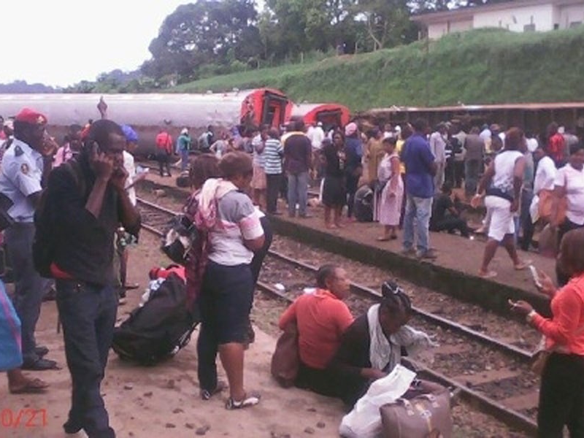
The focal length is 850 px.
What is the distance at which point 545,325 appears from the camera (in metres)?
4.63

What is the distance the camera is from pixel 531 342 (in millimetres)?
8420

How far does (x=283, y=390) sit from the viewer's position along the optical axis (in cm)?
618

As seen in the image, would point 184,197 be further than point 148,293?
Yes

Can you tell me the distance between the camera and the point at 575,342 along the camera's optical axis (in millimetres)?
4633

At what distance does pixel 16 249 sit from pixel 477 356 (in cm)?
440

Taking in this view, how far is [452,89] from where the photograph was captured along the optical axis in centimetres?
3495

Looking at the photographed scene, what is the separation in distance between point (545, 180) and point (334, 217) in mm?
4171

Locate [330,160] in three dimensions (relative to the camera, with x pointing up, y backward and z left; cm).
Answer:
(93, -1342, -61)

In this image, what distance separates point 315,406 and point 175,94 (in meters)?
28.2

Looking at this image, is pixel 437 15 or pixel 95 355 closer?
pixel 95 355

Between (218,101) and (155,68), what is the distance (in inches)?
1762

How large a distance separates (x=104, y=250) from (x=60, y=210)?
326mm

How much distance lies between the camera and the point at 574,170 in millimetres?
8562

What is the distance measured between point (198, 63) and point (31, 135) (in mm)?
65661

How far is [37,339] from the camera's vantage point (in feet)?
23.3

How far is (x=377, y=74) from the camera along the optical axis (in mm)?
40542

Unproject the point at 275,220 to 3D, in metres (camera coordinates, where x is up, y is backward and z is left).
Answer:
(-0.03, -15.22, 0.29)

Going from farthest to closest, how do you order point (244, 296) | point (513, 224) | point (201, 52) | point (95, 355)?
1. point (201, 52)
2. point (513, 224)
3. point (244, 296)
4. point (95, 355)

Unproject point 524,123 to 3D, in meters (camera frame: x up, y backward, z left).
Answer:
(2.67, -23.78, -6.51)

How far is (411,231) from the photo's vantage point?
1129 cm

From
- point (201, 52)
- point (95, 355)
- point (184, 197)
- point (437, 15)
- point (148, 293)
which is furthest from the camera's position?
point (201, 52)

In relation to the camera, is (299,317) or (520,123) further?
(520,123)
